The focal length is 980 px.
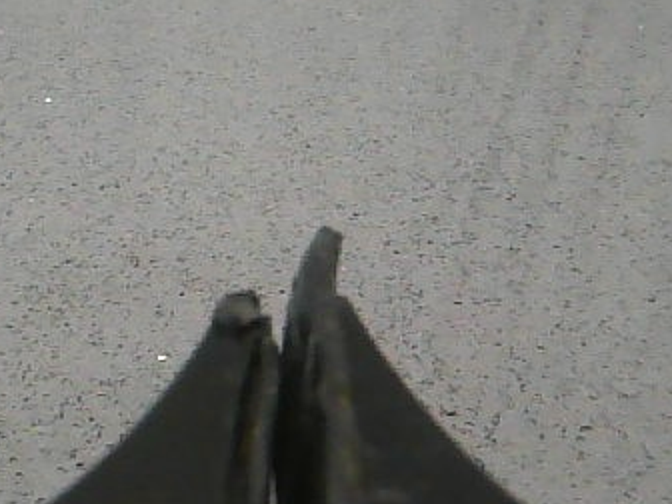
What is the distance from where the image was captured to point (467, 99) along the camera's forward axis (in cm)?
55.8

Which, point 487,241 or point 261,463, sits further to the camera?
point 487,241

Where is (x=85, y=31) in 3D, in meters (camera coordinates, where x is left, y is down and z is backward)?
(0.163, -0.143, -0.619)

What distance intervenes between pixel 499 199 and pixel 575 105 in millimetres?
116

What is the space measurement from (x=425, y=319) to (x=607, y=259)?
0.309 ft

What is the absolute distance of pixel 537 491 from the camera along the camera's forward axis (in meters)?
0.34

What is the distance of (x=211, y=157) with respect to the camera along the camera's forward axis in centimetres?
49.9

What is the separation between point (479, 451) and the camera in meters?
0.35

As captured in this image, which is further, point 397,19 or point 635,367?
point 397,19

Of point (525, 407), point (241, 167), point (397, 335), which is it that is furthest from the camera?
point (241, 167)

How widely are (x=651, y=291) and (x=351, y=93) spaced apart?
0.702 feet

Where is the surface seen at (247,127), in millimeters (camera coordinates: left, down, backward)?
(48, -67, -525)

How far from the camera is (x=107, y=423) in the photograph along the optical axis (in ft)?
1.15

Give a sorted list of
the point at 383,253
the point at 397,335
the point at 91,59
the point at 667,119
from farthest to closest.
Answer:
the point at 91,59 → the point at 667,119 → the point at 383,253 → the point at 397,335

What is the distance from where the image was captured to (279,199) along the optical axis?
1.536ft

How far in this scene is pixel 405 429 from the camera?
89mm

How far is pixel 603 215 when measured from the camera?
1.529 feet

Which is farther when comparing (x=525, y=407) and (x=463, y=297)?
(x=463, y=297)

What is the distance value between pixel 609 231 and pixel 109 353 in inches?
9.04

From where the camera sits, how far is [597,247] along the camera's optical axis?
445 mm

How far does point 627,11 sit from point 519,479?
43.4cm

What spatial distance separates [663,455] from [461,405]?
0.07m

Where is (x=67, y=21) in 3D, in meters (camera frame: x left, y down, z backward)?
(0.178, -0.153, -0.633)
